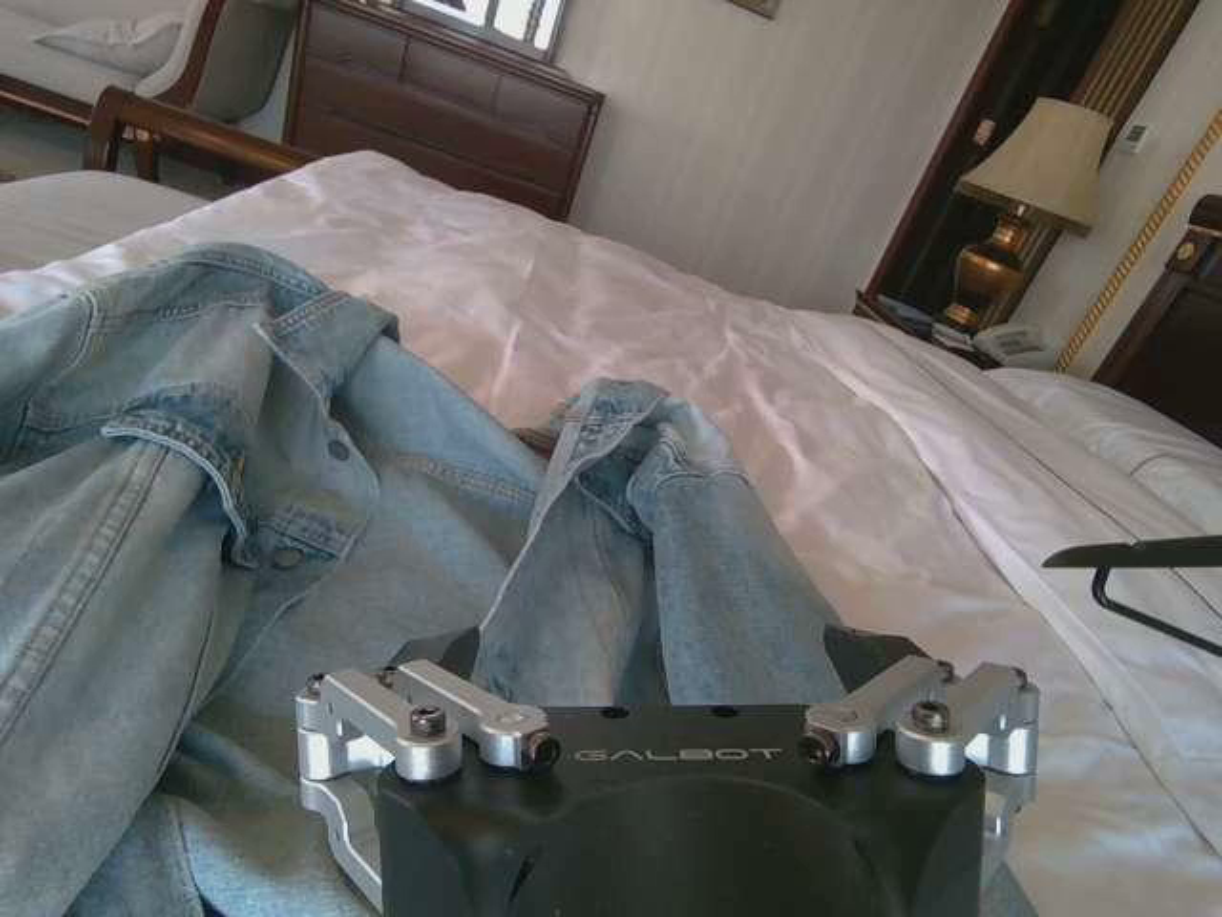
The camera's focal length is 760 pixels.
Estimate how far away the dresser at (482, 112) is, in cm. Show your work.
Actual size ≈ 115.8 cm
Edges: (294, 61), (589, 142)
Size in pixels = √((589 - 294)² + (142 - 61)²) = 306 px
Distance = focal length × actual size / size in pixels = 760 × 115.8 / 306 = 287.6 cm
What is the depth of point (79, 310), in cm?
40.0
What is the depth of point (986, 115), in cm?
345.8
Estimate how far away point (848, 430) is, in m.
1.068
